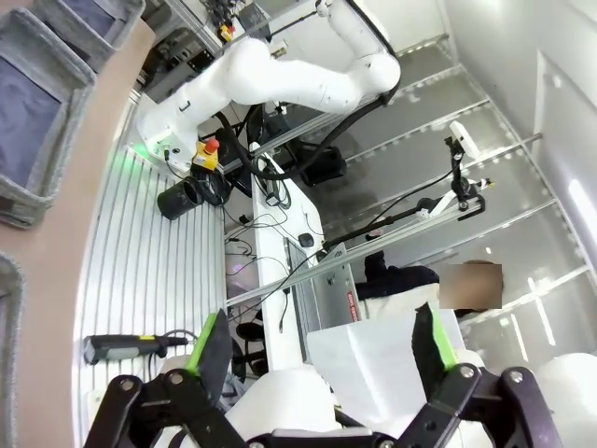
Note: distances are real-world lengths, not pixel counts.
[INFO] Euclidean pixel (152, 119)–pixel (360, 68): 0.555 metres.
[INFO] which nearer pixel (575, 253) or pixel (420, 345): Pixel (420, 345).
[INFO] depth reading for pixel (360, 68): 0.733 metres.
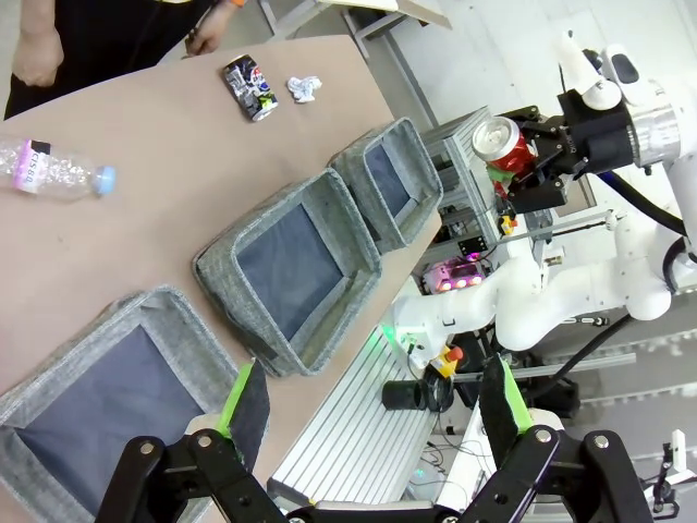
[INFO] Euclidean pixel (509, 63)–pixel (528, 101): 0.384 metres.
[INFO] which nearer pixel (528, 101) or pixel (424, 94): Pixel (528, 101).
[INFO] depth reading for pixel (509, 63): 2.979 metres.
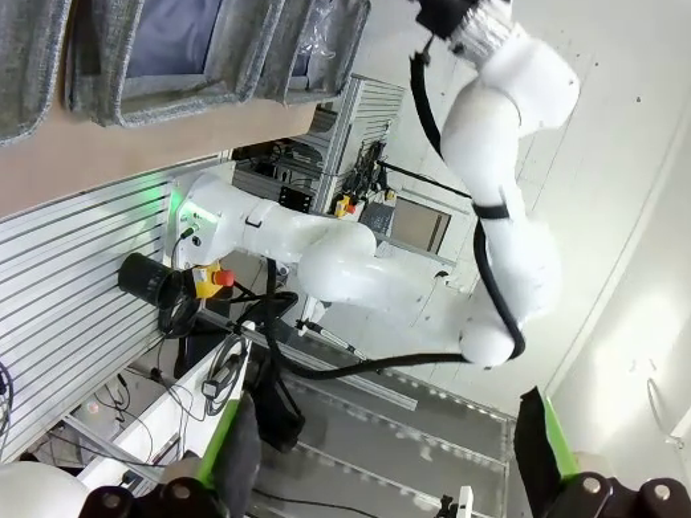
[INFO] Euclidean pixel (372, 508)–pixel (570, 358): 1.985 metres.
[INFO] which nearer pixel (48, 326) or pixel (602, 427): Pixel (48, 326).
[INFO] depth reading for pixel (401, 130): 3.662 metres.
